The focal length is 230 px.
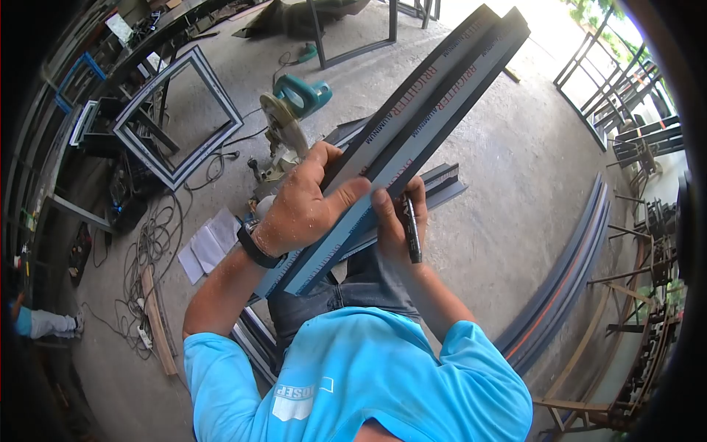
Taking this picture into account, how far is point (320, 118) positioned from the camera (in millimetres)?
1104

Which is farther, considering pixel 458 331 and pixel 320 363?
pixel 458 331

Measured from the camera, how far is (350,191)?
0.24 metres

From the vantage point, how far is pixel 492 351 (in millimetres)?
257

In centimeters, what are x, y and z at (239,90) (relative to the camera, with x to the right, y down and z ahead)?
(-73.7, -93.2, 120.3)

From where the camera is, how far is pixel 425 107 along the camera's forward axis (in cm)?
22.1

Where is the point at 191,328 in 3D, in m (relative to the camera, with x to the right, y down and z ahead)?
(-0.221, 0.144, 0.241)

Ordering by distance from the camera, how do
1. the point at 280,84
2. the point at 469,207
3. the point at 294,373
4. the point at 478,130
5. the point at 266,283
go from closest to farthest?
1. the point at 294,373
2. the point at 266,283
3. the point at 280,84
4. the point at 469,207
5. the point at 478,130

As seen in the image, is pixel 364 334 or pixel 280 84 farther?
pixel 280 84

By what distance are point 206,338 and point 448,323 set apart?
1.248 feet

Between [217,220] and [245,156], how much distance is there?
0.36 m

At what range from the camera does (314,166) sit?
237 mm

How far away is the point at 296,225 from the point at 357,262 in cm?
32.0

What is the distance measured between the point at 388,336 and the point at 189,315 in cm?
33.2

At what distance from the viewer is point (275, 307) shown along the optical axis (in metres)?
0.48

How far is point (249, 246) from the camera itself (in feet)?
0.77

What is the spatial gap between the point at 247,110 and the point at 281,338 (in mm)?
1226

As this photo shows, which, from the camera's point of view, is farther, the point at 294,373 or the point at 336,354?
the point at 336,354

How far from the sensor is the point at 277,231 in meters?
0.23

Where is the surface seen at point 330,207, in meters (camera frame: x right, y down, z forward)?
(-0.019, -0.021, 0.236)

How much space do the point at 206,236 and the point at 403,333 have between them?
0.93 metres

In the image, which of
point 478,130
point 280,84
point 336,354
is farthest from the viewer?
point 478,130

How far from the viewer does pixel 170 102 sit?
1178mm
